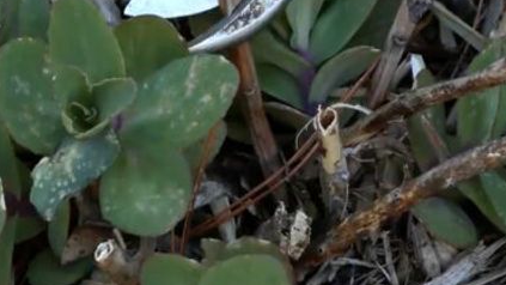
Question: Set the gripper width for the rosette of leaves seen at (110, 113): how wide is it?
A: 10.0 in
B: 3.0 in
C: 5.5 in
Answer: B

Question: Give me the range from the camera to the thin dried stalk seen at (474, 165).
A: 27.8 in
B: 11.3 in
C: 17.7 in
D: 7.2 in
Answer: A

